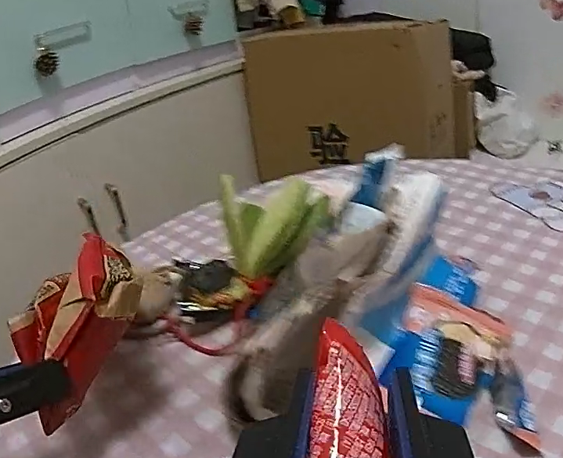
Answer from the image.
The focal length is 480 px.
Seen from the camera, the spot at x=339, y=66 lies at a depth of 41.3 in.
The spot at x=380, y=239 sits 8.0 in from the camera.
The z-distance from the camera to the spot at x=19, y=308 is 29.7 in.
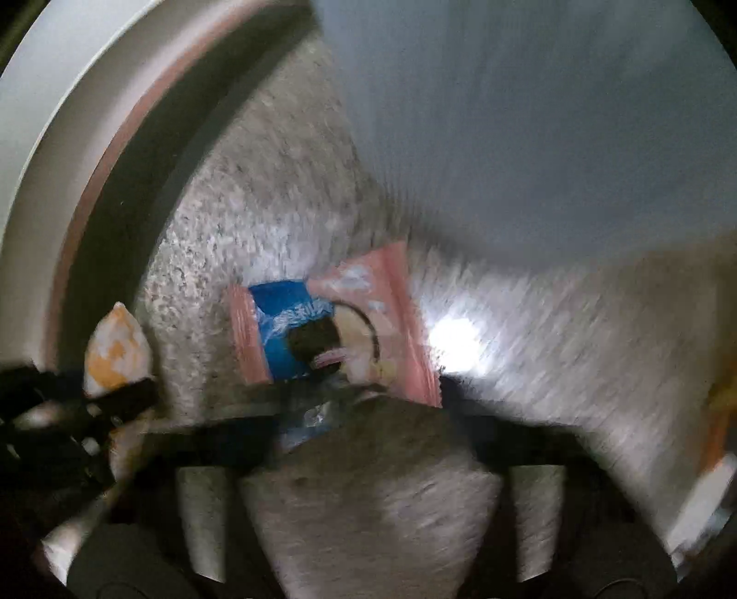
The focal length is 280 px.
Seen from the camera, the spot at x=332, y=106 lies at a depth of 4.1 in.
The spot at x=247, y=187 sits 3.9 in from the camera.
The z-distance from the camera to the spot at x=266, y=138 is 4.0 in.
